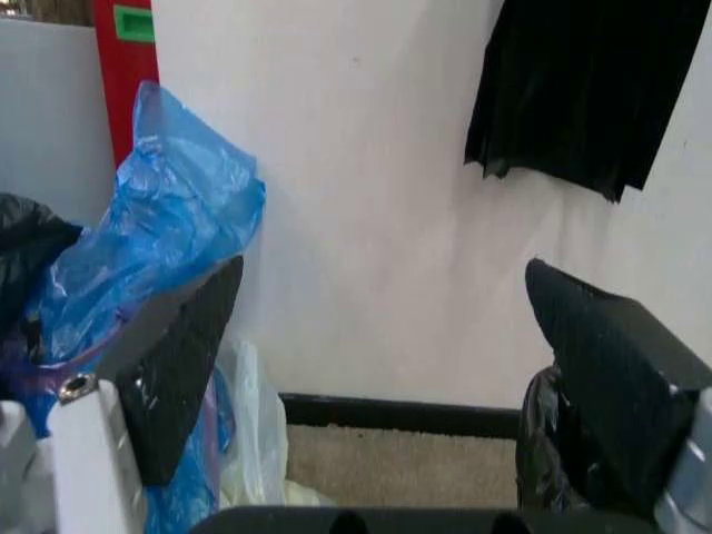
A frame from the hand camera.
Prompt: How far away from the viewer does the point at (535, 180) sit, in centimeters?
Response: It's roughly 55.6cm from the lens.

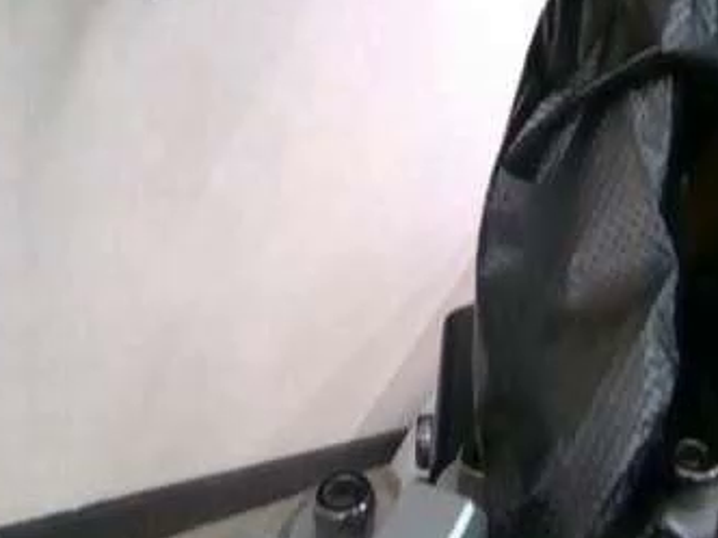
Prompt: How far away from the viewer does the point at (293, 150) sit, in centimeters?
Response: It's roughly 60.8cm from the lens.

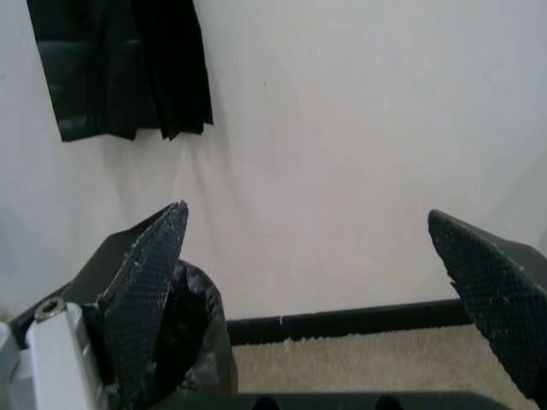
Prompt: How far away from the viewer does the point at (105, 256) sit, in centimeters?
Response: It's roughly 8.3cm from the lens.

